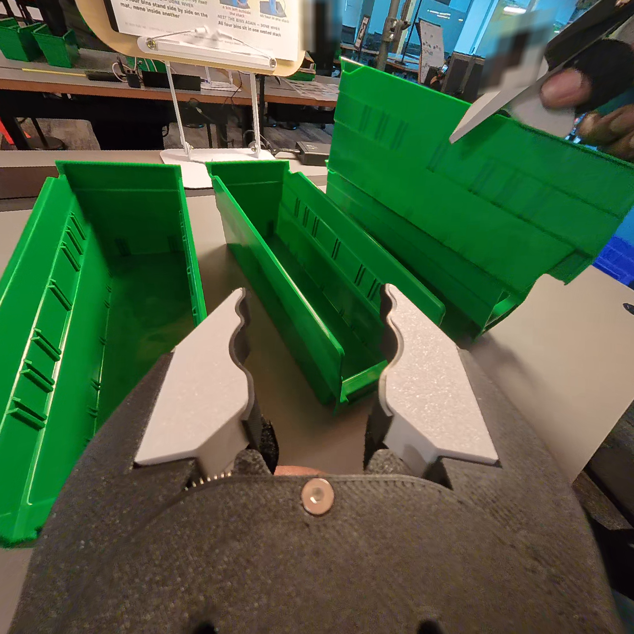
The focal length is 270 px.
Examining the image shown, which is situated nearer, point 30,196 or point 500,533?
point 500,533

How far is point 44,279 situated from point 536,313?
21.91 inches

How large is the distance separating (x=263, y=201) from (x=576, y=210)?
321 millimetres

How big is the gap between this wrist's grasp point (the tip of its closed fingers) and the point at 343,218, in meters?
0.157

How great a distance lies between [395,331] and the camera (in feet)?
0.325

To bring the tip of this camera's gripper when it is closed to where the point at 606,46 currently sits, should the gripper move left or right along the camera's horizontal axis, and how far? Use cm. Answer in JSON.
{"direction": "right", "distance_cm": 17.9}

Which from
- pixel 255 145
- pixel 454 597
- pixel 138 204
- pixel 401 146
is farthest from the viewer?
pixel 255 145

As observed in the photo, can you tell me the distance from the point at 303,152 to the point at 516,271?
20.81 inches

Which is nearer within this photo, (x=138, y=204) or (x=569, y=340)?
(x=138, y=204)

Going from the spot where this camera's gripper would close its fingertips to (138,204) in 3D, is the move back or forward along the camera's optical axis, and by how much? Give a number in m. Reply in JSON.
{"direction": "forward", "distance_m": 0.139}

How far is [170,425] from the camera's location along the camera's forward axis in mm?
67

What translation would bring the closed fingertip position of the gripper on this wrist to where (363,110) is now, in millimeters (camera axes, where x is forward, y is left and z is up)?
(123, -48, 197)

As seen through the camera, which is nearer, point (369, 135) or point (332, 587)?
point (332, 587)

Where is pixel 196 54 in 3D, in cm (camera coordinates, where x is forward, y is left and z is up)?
(41.5, 18.8, 41.0)

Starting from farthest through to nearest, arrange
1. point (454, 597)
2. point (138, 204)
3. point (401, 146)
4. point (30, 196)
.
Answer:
point (30, 196) > point (138, 204) > point (401, 146) > point (454, 597)

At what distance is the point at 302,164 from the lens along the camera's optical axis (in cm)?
61.0

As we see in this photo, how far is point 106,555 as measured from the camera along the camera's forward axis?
46 millimetres

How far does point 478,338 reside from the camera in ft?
1.111

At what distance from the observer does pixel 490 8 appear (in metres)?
4.759

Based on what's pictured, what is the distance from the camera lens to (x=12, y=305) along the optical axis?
0.502 feet

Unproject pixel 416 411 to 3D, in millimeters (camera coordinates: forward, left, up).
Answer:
(70, -26, -25)

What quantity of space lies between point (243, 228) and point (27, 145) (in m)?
1.990

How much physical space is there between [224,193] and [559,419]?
42.0 centimetres

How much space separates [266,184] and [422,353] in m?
0.335

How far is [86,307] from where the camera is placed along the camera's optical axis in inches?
8.91

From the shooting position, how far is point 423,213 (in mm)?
271

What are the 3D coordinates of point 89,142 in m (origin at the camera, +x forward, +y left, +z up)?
(2.289, 1.953, 1.501)
